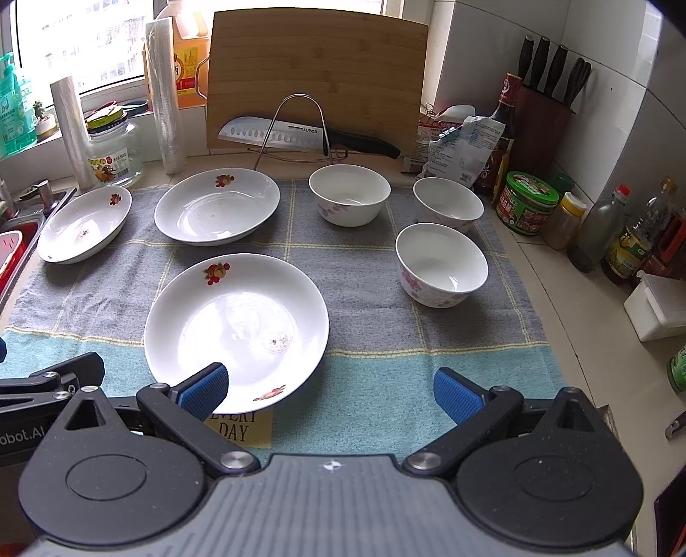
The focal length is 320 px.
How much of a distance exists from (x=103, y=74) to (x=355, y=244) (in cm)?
75.0

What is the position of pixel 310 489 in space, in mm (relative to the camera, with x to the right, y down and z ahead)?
(-4, 34, 49)

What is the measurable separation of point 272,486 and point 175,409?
0.128 feet

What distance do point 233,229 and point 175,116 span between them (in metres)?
0.262

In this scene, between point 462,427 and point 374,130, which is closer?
point 462,427

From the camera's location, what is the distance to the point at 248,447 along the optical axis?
0.825 feet

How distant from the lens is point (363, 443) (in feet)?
0.862

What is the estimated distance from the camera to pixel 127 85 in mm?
505

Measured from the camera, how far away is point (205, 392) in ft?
0.358

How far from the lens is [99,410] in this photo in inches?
2.53

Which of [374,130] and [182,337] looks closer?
[182,337]

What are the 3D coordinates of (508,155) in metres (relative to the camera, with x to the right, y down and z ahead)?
(0.324, -0.252, 0.484)

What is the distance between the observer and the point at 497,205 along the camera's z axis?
1.676 feet

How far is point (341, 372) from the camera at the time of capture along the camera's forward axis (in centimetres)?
30.7

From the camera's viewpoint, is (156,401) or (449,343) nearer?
(156,401)

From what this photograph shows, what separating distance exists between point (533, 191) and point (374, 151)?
28.0 centimetres

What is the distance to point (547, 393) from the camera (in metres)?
0.298

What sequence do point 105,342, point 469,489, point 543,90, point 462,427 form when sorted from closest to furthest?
point 469,489 < point 462,427 < point 105,342 < point 543,90

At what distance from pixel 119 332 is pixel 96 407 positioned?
29.9 centimetres

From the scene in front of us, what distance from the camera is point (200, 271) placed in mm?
337

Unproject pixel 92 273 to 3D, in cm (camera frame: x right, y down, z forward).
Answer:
(-33.1, -2.8, 35.2)

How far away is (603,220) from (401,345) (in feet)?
1.399

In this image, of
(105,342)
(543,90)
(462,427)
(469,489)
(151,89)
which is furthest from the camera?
(543,90)
